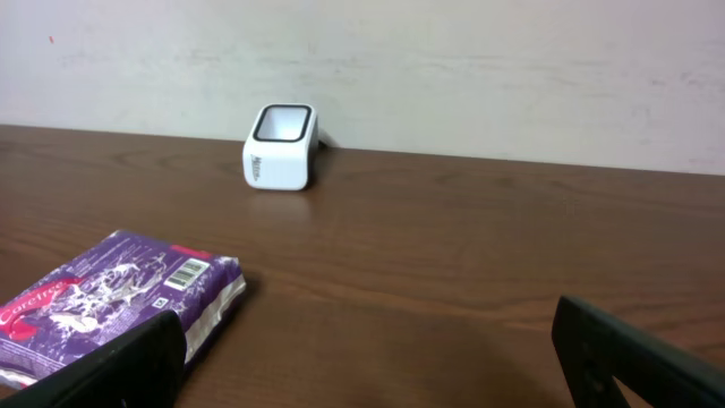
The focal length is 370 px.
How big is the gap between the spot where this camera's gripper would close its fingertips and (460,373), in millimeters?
207

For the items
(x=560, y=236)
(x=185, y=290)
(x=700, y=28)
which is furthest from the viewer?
(x=700, y=28)

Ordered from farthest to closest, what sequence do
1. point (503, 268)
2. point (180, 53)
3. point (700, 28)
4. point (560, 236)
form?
point (180, 53) > point (700, 28) > point (560, 236) > point (503, 268)

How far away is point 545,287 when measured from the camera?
0.339m

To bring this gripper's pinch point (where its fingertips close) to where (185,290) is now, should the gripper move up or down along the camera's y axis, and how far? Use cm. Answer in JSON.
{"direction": "down", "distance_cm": 2.8}

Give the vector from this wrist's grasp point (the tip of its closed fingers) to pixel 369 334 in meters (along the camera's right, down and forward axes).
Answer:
(0.009, 0.072, 0.202)

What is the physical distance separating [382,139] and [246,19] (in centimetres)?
27.5

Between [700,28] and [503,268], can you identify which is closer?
[503,268]

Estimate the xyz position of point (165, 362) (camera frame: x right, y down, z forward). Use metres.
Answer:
(-0.046, 0.038, 0.087)

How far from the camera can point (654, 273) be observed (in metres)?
0.352

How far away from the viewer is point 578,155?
55.7 centimetres

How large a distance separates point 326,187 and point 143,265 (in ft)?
0.886

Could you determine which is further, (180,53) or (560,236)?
(180,53)

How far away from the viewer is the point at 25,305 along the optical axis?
24.5 centimetres

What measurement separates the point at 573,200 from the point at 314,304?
0.362m

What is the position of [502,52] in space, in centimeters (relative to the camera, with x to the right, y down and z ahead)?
(19.8, -20.8, 50.7)

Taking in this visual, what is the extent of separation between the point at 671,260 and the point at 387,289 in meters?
0.291

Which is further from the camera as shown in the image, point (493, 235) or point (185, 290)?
point (493, 235)

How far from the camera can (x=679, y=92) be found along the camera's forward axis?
0.490 metres

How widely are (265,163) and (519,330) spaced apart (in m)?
0.346

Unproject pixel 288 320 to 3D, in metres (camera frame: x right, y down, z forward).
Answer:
(-0.060, 0.099, 0.310)

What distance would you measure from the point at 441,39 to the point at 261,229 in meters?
0.357

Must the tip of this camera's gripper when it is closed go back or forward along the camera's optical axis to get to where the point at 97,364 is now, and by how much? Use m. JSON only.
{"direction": "back", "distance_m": 0.026}

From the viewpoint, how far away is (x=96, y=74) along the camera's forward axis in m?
0.643

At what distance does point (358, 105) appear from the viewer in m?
0.583

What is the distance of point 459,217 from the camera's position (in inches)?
17.36

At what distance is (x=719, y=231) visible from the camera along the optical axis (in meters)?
0.409
